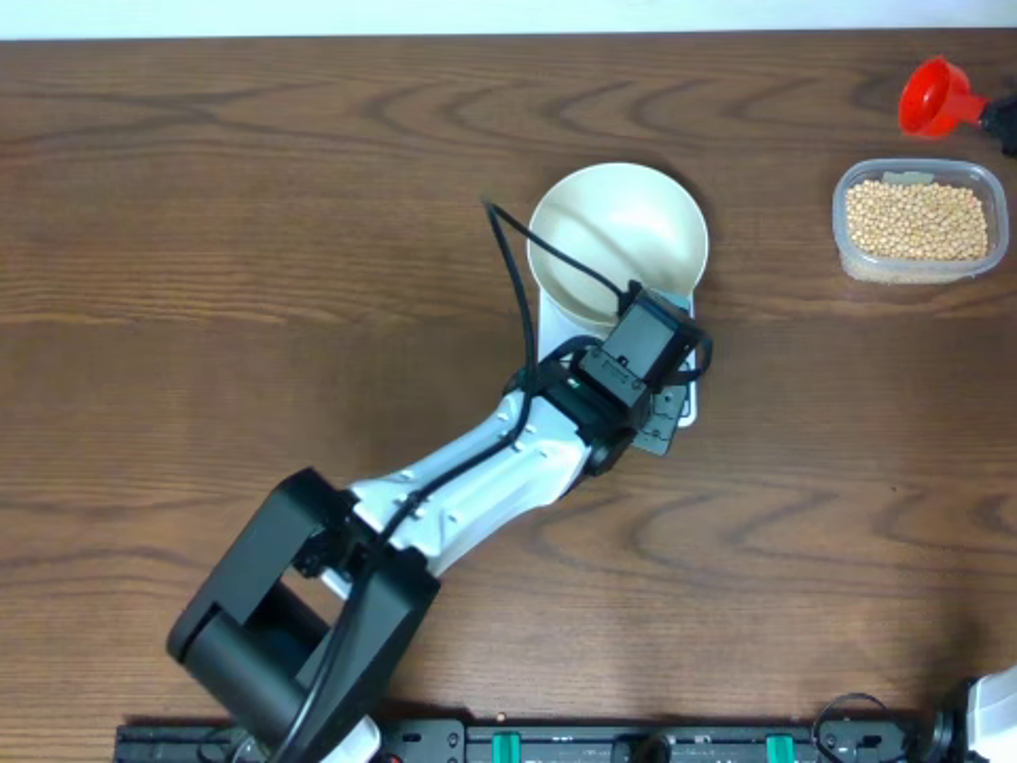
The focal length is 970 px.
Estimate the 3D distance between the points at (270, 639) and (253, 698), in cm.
2.7
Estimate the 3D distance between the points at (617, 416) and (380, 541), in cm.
21.6
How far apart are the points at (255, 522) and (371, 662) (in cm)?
8.7
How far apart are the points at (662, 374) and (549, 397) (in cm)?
11.0
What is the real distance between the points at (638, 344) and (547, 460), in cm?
13.6
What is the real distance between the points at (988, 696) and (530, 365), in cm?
38.8
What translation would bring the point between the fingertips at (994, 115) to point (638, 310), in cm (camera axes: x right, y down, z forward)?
-28.6, 15.9, -9.0
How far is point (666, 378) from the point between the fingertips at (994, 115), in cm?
33.9
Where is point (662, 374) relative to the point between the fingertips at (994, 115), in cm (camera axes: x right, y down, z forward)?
-26.7, 20.2, -6.5
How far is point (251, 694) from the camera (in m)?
0.453
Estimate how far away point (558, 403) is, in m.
0.614
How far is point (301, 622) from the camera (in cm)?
47.5
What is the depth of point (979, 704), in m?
0.670
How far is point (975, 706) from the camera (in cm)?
67.2
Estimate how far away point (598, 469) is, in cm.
63.5
